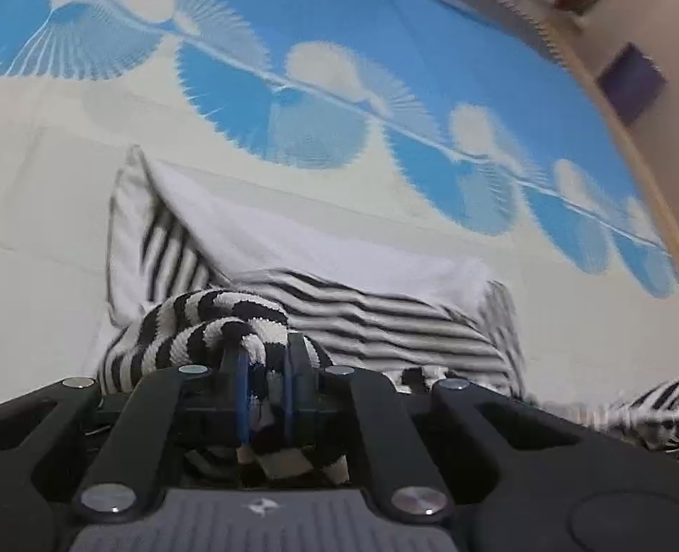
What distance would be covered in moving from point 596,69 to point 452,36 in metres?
0.930

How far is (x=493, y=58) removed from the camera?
1.174 metres

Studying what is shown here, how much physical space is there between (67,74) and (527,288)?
646 millimetres

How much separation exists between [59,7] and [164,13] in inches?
5.77

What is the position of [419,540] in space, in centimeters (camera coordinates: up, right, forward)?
(-3.2, 1.0, 5.7)

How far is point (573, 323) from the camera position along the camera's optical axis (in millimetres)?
745

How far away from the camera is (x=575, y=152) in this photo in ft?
3.741

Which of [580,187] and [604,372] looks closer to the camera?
[604,372]

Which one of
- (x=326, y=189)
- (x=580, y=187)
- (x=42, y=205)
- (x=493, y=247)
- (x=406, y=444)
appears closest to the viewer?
(x=406, y=444)

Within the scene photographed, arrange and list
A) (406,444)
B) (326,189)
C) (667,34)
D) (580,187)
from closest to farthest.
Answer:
(406,444), (326,189), (580,187), (667,34)

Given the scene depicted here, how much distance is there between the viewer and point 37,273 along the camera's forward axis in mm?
364

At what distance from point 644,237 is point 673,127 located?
75.0 centimetres

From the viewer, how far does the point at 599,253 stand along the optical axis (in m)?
0.924

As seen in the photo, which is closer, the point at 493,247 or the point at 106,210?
the point at 106,210

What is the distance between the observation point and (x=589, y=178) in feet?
3.615

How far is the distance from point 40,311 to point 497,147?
0.797m

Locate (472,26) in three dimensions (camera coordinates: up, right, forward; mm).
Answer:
(628, 362, 1231)

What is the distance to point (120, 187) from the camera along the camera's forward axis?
0.444m

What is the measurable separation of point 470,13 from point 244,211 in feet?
3.548

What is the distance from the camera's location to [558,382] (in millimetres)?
651

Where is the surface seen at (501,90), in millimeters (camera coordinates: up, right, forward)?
(395, 366, 1079)

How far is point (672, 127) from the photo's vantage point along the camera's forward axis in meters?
1.559

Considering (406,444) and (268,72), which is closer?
(406,444)
